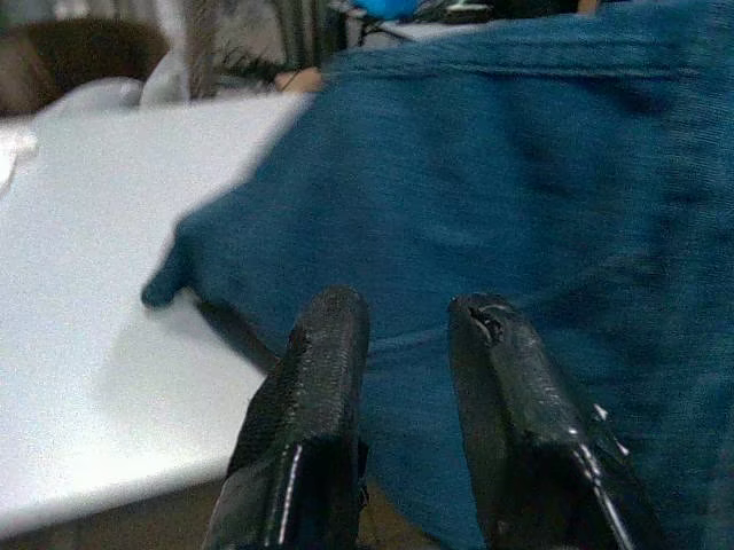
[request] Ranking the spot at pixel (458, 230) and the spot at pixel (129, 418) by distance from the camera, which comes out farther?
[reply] the spot at pixel (129, 418)
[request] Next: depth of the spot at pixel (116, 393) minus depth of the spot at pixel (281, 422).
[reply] about 0.210 metres
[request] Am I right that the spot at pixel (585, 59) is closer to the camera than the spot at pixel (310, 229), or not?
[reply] yes
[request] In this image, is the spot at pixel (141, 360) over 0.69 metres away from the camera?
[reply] no
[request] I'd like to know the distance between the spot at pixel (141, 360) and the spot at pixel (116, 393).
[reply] about 0.026 metres
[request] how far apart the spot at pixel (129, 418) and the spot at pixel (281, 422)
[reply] about 0.239 metres
